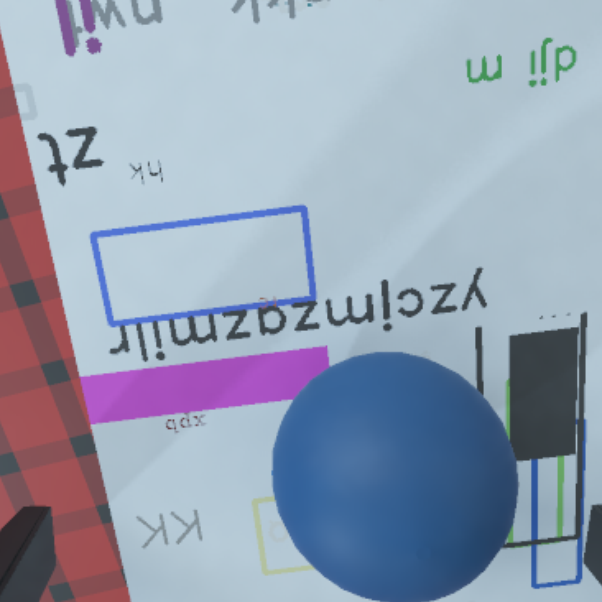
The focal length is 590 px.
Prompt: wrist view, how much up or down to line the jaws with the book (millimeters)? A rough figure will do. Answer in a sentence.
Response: Looking through the wrist camera, the vertical separation between the gripper's forward line and the book is 61mm up.

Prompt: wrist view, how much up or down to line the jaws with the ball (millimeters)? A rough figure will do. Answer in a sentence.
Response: Looking through the wrist camera, the vertical separation between the gripper's forward line and the ball is 31mm up.

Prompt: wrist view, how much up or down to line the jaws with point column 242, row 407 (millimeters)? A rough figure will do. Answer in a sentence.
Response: Looking through the wrist camera, the vertical separation between the gripper's forward line and point column 242, row 407 is 25mm up.

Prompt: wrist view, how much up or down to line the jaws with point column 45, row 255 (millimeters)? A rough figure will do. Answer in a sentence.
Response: Looking through the wrist camera, the vertical separation between the gripper's forward line and point column 45, row 255 is 50mm up.

